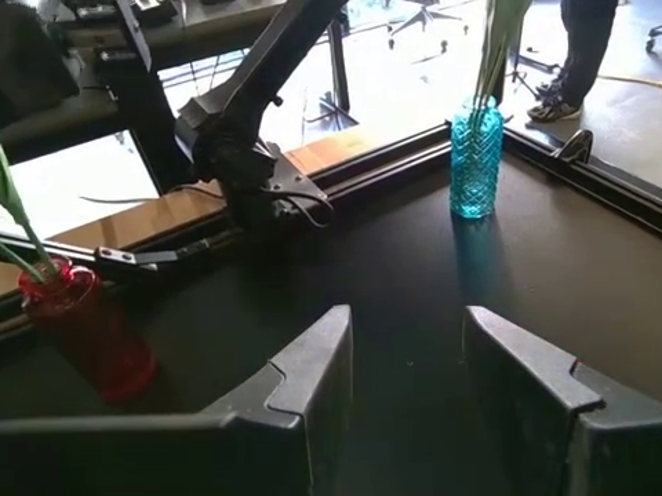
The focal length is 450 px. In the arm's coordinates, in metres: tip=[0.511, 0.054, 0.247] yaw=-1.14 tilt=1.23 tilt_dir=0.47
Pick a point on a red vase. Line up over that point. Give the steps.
Red vase: pixel (93, 338)
Going straight down, the gripper lands: below the picture
Error right in the picture ~ -0.245 m
Error up in the picture ~ 0.144 m
Picture right, in the arm's axes = (cos(yaw), sin(yaw)) = (cos(-1.14), sin(-1.14)) = (0.418, -0.909)
Picture up, in the arm's axes = (-sin(yaw), cos(yaw)) = (0.909, 0.418)
Move = error right * picture right + error up * picture up = -0.245 * (0.418, -0.909) + 0.144 * (0.909, 0.418) = (0.028, 0.283) m
New position = tip + move = (0.511, 0.054) + (0.028, 0.283) = (0.539, 0.337) m
Distance to move = sqrt(0.028**2 + 0.283**2) = 0.284 m
Already lined up (within 0.02 m)? 0.284 >= 0.02, so no
